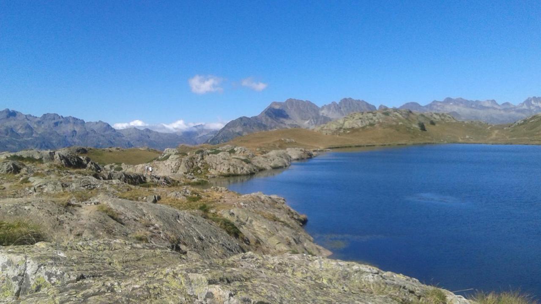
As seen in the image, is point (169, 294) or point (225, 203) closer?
point (169, 294)

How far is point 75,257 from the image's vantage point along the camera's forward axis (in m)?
7.34

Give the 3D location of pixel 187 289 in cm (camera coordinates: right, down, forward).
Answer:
(-167, 278, 652)

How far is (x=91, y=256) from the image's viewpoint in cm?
777

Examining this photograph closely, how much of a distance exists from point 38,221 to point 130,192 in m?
25.5

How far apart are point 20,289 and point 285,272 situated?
654 centimetres

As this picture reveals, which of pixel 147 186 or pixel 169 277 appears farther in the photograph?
pixel 147 186

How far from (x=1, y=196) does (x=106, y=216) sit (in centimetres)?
1734

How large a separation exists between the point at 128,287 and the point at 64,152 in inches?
2498

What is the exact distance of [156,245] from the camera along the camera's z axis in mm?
10180

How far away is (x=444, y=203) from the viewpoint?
57.5 m

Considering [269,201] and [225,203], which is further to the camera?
[269,201]

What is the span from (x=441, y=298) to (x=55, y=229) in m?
14.8

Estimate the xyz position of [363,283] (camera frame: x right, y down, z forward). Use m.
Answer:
(3.14, 4.42, 10.89)

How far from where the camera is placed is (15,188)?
3203 centimetres

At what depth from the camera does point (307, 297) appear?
7.53 meters

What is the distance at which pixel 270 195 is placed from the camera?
54.2 m

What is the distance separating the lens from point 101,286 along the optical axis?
20.3 feet

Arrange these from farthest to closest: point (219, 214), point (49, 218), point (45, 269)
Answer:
1. point (219, 214)
2. point (49, 218)
3. point (45, 269)

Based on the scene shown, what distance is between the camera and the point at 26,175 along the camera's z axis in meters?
38.3

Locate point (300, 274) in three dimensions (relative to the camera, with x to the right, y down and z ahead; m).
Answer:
(0.92, 3.77, 9.98)

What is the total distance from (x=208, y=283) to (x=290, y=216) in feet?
136

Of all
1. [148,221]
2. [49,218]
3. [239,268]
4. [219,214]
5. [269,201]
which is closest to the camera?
[239,268]
